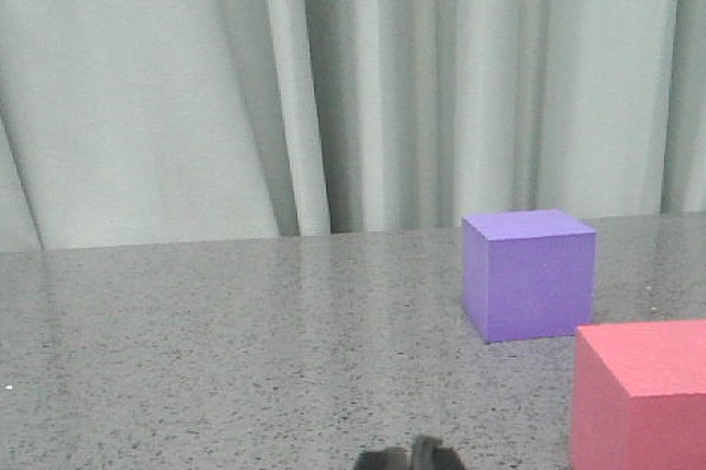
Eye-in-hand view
Could you tell me the width of the purple cube near (529, 262)? I need it in cm.
In reality, the purple cube near (529, 262) is 7.5 cm wide.
How far off is the purple cube near (529, 262) from the pink-red cube near (696, 419)? I need it in cm.
The pink-red cube near (696, 419) and the purple cube near (529, 262) are 18.4 cm apart.
Next: the pink-red cube near (696, 419) or the purple cube near (529, 262), which is closer to the camera?
When the pink-red cube near (696, 419) and the purple cube near (529, 262) are compared by distance to the camera, the closer is the pink-red cube.
